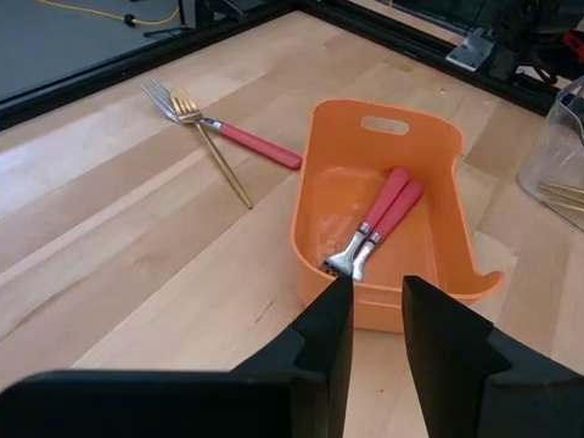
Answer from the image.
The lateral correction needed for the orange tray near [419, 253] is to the right.
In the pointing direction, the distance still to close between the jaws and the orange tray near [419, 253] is 234 mm.
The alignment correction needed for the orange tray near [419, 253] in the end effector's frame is 62 mm to the right and 94 mm down.
